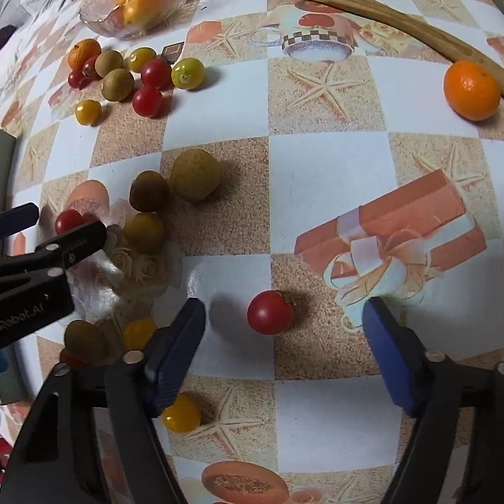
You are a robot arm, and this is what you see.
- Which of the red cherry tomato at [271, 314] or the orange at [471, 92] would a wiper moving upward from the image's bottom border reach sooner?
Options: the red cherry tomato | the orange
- the red cherry tomato
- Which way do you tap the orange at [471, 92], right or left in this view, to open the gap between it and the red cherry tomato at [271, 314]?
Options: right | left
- right
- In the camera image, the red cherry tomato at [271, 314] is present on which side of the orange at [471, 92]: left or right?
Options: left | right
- left
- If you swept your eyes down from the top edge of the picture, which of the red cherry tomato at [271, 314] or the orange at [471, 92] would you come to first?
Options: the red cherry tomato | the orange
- the orange
